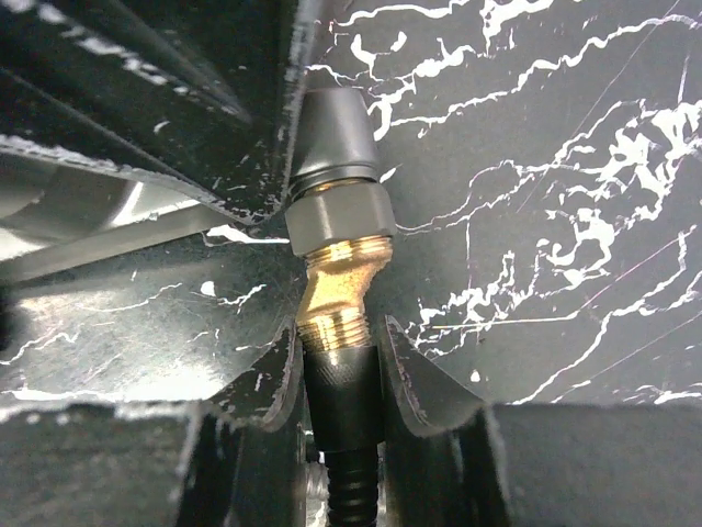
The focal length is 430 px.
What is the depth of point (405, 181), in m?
0.203
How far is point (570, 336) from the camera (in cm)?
21.3
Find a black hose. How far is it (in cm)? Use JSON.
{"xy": [352, 469], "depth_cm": 10.9}
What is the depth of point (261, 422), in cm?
6.7
